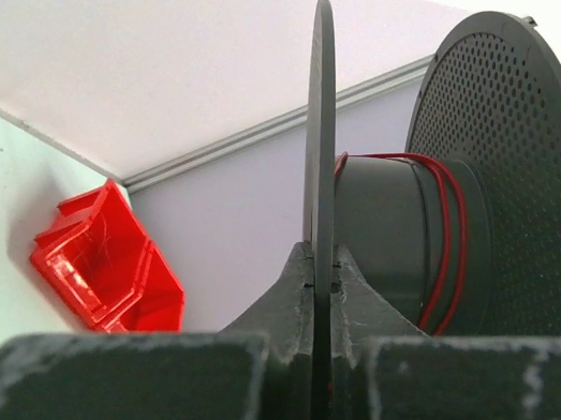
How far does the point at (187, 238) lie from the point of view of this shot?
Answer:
Approximately 98.9 centimetres.
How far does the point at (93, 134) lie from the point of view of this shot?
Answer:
Approximately 82.7 centimetres.
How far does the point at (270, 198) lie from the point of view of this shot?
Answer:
Approximately 97.7 centimetres.
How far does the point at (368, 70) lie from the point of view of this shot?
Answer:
Approximately 93.4 centimetres.
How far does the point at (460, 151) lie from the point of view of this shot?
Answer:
Approximately 17.6 centimetres.
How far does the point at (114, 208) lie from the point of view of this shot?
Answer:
Approximately 72.6 centimetres.
